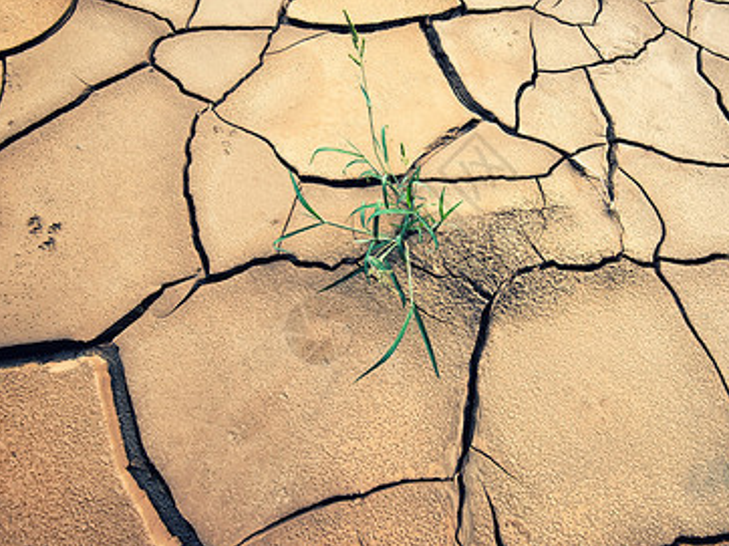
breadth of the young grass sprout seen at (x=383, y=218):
0.137 m
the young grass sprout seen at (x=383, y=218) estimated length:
0.275 m
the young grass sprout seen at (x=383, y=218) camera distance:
0.477 m
